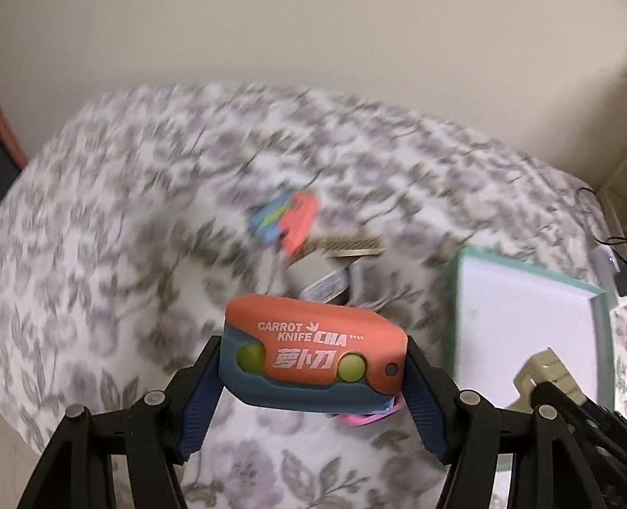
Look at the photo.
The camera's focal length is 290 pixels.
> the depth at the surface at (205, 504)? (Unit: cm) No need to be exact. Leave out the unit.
17
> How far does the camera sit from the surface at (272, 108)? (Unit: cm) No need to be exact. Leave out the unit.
45
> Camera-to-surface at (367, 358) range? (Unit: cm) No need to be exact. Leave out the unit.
10
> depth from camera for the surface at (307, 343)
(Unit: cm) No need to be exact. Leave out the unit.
10
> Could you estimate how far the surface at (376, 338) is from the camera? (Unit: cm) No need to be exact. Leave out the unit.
10
